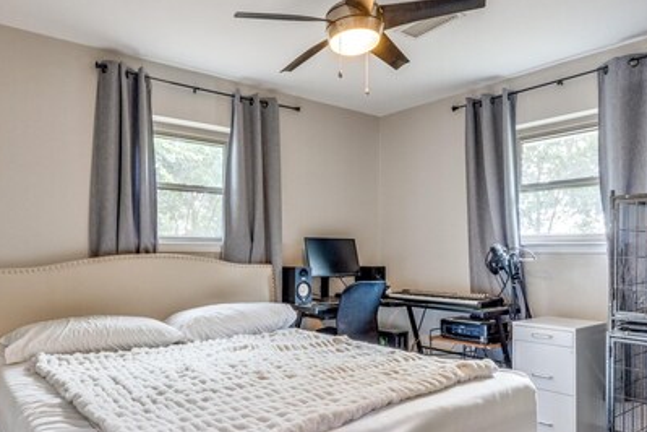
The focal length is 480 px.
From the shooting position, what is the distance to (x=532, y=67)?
393cm

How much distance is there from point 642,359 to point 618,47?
2.04m

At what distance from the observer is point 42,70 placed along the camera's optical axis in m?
2.96

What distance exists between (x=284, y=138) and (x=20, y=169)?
2.13m

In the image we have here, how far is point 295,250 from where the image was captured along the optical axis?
4265mm

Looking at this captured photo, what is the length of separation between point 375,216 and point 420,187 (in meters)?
0.57

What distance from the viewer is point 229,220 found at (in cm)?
377

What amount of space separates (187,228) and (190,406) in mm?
2276

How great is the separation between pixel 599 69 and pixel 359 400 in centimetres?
308

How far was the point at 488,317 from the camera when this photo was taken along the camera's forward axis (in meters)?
3.48

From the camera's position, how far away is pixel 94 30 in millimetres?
2946

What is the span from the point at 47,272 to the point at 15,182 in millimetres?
585

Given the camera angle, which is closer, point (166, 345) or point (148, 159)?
point (166, 345)

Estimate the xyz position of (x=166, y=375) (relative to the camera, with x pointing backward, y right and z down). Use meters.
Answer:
(-1.90, -0.66, 0.67)

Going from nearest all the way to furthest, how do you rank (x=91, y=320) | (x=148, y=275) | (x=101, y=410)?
(x=101, y=410)
(x=91, y=320)
(x=148, y=275)

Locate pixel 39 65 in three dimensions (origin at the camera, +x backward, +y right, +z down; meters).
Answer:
(-2.95, -1.80, -0.95)

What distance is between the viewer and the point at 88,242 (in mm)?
3061

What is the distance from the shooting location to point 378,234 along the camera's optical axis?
5016mm

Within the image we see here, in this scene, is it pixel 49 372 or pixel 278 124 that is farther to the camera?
pixel 278 124

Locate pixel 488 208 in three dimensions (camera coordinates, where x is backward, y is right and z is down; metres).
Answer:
(-4.01, 1.29, -0.04)

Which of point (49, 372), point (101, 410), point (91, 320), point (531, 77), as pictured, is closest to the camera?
point (101, 410)

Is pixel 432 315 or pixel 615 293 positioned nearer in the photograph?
pixel 615 293

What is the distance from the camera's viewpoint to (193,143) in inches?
148
